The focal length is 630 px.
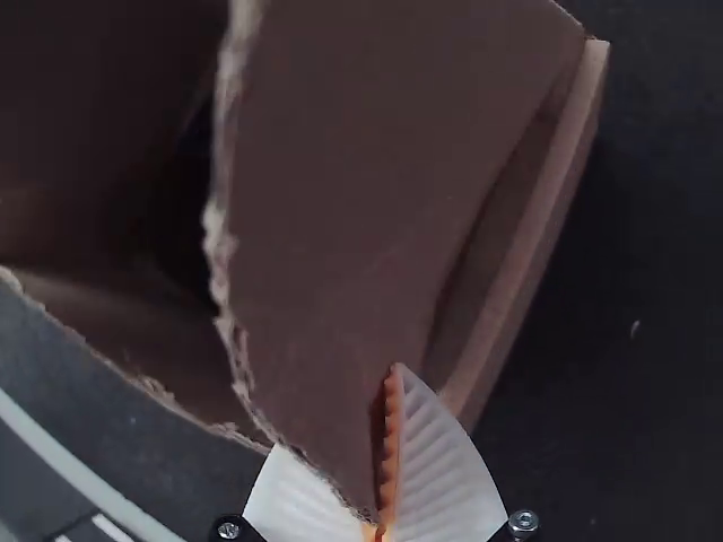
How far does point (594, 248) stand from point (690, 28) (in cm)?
9.7

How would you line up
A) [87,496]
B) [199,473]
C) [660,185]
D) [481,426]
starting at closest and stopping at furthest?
[660,185] < [481,426] < [199,473] < [87,496]

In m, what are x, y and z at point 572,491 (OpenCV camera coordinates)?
(0.082, 0.084, 0.228)

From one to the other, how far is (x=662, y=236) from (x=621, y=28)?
80mm

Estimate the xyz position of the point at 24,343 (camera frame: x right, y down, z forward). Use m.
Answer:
(-0.232, 0.040, 0.355)

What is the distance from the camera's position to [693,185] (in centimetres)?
19.5

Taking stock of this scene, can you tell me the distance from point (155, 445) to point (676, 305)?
26.8 centimetres

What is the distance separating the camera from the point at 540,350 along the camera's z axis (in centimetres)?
22.7

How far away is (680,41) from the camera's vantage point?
188 millimetres

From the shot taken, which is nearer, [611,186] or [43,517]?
[611,186]

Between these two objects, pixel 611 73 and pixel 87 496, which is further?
pixel 87 496

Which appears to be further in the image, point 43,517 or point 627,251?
point 43,517

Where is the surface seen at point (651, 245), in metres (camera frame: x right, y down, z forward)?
(0.102, -0.014, 0.205)

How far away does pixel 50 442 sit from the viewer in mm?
360

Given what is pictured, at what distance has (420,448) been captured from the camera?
0.119 meters

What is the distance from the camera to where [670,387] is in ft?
0.682

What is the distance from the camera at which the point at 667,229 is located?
7.94 inches

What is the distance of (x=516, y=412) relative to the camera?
9.20 inches

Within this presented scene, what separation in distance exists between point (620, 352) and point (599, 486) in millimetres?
57

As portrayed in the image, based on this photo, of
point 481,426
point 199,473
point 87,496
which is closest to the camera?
point 481,426

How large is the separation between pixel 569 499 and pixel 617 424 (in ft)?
0.126

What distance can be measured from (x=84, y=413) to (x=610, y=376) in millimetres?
295

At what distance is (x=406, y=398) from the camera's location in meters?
0.130
